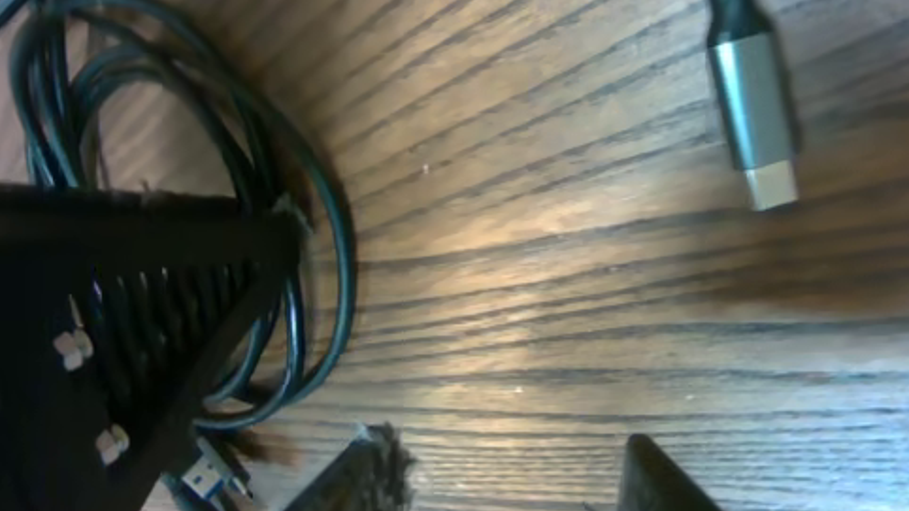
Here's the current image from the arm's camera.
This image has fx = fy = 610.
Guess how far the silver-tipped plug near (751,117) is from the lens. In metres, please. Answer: 0.104 metres
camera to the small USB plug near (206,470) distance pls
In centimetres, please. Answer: 20.8 centimetres
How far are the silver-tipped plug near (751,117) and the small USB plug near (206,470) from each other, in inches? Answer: 8.1 inches
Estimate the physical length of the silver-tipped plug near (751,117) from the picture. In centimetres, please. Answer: 2.9 centimetres
